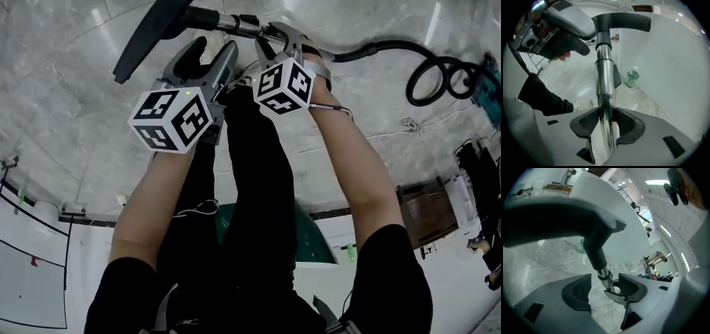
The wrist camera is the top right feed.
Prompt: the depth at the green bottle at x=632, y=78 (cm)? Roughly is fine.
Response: 37 centimeters

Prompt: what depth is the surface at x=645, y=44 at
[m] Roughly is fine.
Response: 0.23 meters

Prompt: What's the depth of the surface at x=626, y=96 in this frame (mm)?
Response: 410 millimeters

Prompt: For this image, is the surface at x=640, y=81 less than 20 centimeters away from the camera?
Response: No

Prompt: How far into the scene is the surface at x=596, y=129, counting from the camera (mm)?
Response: 272 millimeters

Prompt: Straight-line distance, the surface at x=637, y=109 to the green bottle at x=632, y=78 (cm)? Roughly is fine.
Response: 25 centimeters

